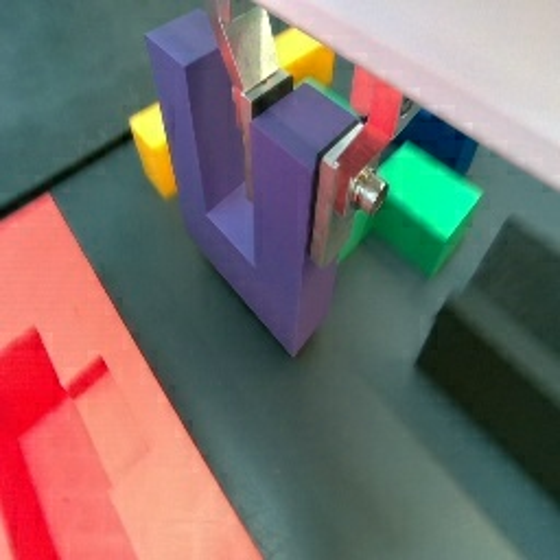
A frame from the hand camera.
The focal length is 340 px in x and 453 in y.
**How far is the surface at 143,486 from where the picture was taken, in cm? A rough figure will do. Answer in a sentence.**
The camera is 12 centimeters from the surface at 143,486.

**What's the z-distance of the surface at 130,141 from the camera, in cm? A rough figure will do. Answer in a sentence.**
Its depth is about 31 centimeters.

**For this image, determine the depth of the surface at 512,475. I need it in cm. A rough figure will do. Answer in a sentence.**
I'd say 17 centimeters.

